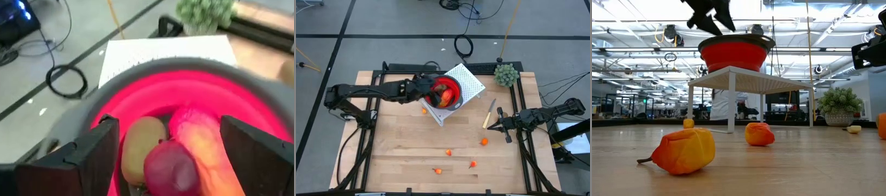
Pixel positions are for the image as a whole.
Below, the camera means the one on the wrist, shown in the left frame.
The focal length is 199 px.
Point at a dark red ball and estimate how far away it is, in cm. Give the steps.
Location: (171, 167)
Opposite edges: (144, 167), (196, 167)
Size in pixels = 196 - 144 = 52 px
Actual size ≈ 4.0 cm
Depth = focal length · actual size / size in pixels = 199 · 4.0 / 52 = 15.3 cm
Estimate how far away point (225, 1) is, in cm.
46.2
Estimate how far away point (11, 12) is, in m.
1.921
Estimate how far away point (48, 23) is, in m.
2.183
